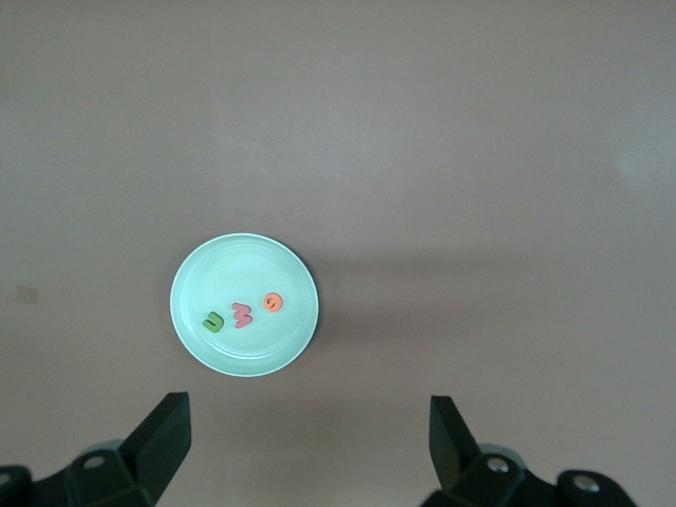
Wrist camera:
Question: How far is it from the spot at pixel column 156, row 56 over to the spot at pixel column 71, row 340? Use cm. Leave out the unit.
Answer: 41.3

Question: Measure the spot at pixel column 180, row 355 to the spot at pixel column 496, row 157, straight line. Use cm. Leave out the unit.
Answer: 52.1

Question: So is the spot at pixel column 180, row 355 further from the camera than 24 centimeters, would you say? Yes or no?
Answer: yes

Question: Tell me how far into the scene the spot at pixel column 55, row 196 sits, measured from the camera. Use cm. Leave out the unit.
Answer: 55.5

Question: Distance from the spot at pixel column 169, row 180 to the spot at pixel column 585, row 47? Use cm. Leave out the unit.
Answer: 58.0

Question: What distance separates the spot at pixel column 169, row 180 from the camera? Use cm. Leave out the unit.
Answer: 55.3

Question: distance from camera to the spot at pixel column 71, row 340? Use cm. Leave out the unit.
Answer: 58.1

